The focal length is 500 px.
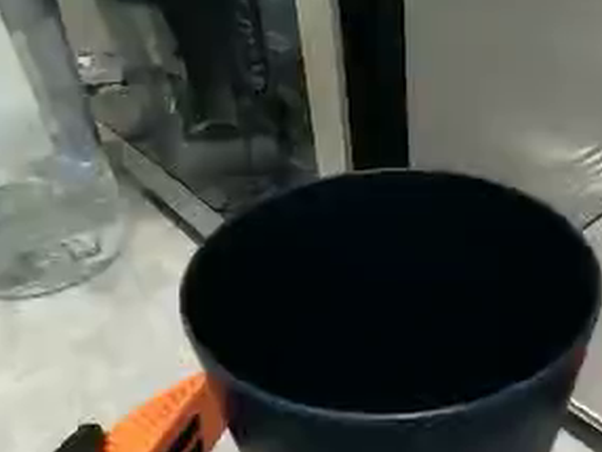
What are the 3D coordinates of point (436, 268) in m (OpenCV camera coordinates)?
(0.042, 0.013, 0.152)

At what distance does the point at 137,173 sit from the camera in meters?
0.528

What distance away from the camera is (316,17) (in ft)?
0.566

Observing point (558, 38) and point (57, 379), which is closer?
point (558, 38)

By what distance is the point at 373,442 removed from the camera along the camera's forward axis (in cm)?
7.8

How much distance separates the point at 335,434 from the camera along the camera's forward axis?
7.9 centimetres

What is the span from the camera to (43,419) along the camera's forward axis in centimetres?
30.6

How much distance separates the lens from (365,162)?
0.644 ft

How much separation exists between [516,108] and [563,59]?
40mm

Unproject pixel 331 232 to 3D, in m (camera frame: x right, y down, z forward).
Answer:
(0.010, 0.002, 0.151)

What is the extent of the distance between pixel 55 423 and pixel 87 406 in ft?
0.053

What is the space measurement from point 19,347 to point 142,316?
7.2 centimetres

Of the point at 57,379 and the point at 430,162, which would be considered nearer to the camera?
the point at 430,162

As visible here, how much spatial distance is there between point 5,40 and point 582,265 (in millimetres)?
280

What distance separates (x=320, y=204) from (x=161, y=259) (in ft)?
1.026

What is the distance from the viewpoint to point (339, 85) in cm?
17.8

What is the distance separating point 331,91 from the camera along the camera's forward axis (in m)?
0.182

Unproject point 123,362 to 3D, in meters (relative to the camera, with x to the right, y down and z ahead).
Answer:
(-0.106, 0.086, 0.337)

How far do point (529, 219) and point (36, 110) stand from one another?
0.261m

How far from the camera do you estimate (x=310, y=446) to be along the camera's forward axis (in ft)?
0.275
